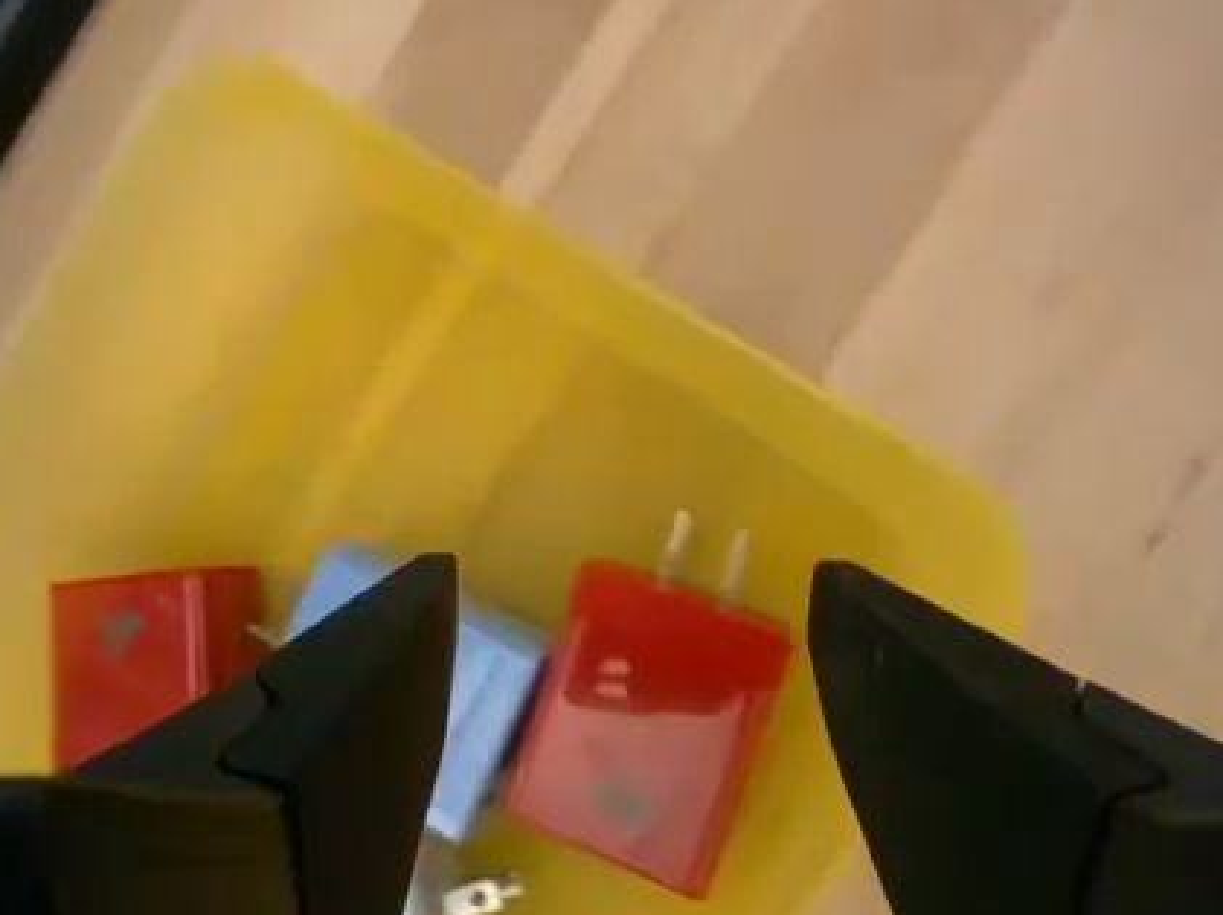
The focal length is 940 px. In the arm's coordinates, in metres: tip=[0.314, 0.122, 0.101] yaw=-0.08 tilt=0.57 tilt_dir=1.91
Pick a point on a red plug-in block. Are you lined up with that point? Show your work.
Red plug-in block: at (643, 724)
Spot straight below the gripper: (699, 596)
Gap right in the image ≈ -0.012 m
Gap up in the image ≈ -0.025 m
Image right, in the arm's axes = (cos(yaw), sin(yaw)) = (cos(-0.08), sin(-0.08)) = (0.997, -0.080)
Image up, in the arm's axes = (-sin(yaw), cos(yaw)) = (0.080, 0.997)
Move = gap right × image right + gap up × image up = -0.012 × (0.997, -0.080) + (-0.025) × (0.080, 0.997) = (-0.014, -0.024) m
New position = tip + move = (0.314, 0.122) + (-0.014, -0.024) = (0.300, 0.098) m
Length of the move = √((-0.014)² + (-0.024)²) = 0.028 m
Lined up (within 0.02 m)? 0.028 ≥ 0.02, so no
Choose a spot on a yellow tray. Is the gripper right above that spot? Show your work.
Yellow tray: at (771, 454)
Spot straight below the gripper: (699, 596)
Gap right in the image ≈ 0.015 m
Gap up in the image ≈ 0.031 m
Image right, in the arm's axes = (cos(yaw), sin(yaw)) = (cos(-0.08), sin(-0.08)) = (0.997, -0.080)
Image up, in the arm's axes = (-sin(yaw), cos(yaw)) = (0.080, 0.997)
Move = gap right × image right + gap up × image up = 0.015 × (0.997, -0.080) + 0.031 × (0.080, 0.997) = (0.017, 0.030) m
New position = tip + move = (0.314, 0.122) + (0.017, 0.030) = (0.331, 0.152) m
Length of the move = √(0.017² + 0.030²) = 0.034 m
Lined up (within 0.02 m)? 0.034 ≥ 0.02, so no
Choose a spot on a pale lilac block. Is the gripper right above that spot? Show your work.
Pale lilac block: at (474, 716)
Spot straight below the gripper: (699, 596)
Gap right in the image ≈ -0.047 m
Gap up in the image ≈ -0.025 m
Image right, in the arm's axes = (cos(yaw), sin(yaw)) = (cos(-0.08), sin(-0.08)) = (0.997, -0.080)
Image up, in the arm's axes = (-sin(yaw), cos(yaw)) = (0.080, 0.997)
Move = gap right × image right + gap up × image up = -0.047 × (0.997, -0.080) + (-0.025) × (0.080, 0.997) = (-0.049, -0.021) m
New position = tip + move = (0.314, 0.122) + (-0.049, -0.021) = (0.265, 0.101) m
Length of the move = √((-0.049)² + (-0.021)²) = 0.053 m
Lined up (within 0.02 m)? 0.053 ≥ 0.02, so no
